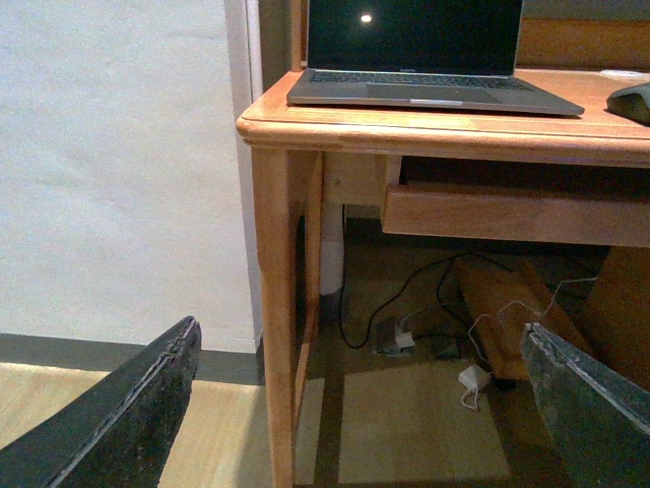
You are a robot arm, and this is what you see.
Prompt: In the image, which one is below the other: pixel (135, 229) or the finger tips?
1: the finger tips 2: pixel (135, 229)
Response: 1

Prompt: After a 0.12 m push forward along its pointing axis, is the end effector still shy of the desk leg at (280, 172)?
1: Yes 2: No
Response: 1

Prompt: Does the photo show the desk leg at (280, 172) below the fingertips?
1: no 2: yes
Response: 1

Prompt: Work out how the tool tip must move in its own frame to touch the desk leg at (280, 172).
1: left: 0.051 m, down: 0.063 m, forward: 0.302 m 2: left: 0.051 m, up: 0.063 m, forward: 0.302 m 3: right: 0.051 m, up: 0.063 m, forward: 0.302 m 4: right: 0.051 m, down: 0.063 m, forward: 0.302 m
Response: 1

